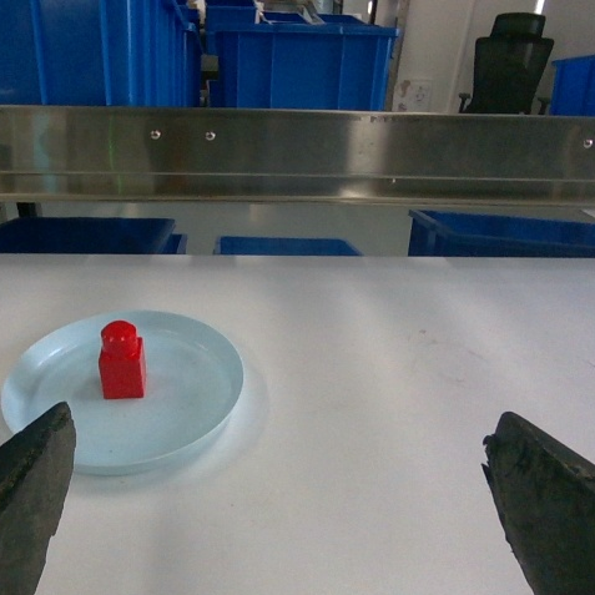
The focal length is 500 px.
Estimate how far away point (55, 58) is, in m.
0.487
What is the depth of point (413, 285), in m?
0.570
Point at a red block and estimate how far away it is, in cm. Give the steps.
Pixel: (122, 362)
Edge pixels: (122, 321), (122, 398)
Apparent size = 398 − 321 = 77 px
Actual size ≈ 6.1 cm
Distance from the camera = focal length × actual size ÷ apparent size = 500 × 6.1 ÷ 77 = 39.6 cm
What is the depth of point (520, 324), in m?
0.505
